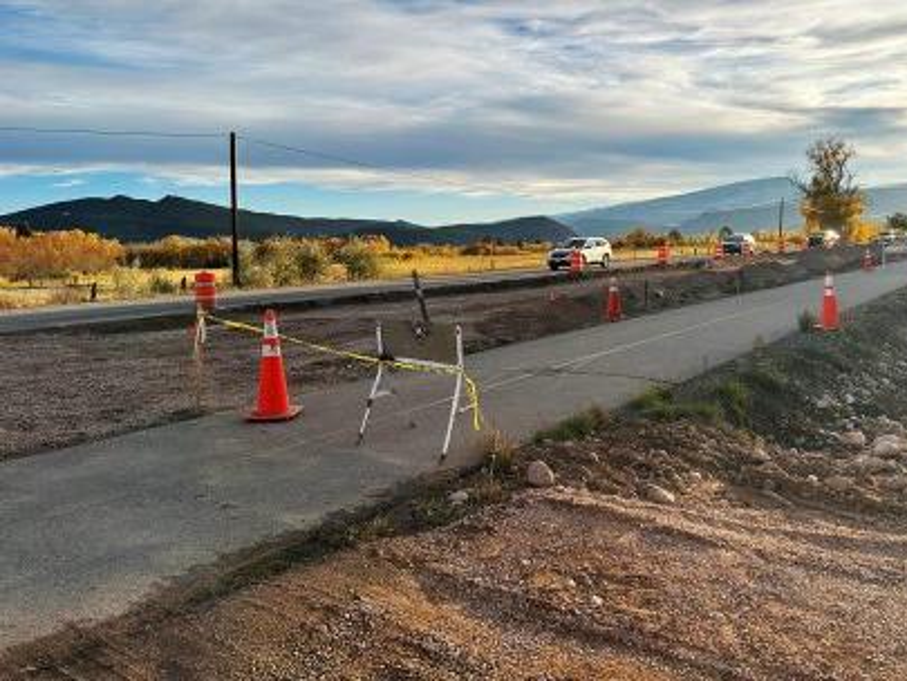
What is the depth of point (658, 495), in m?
8.234
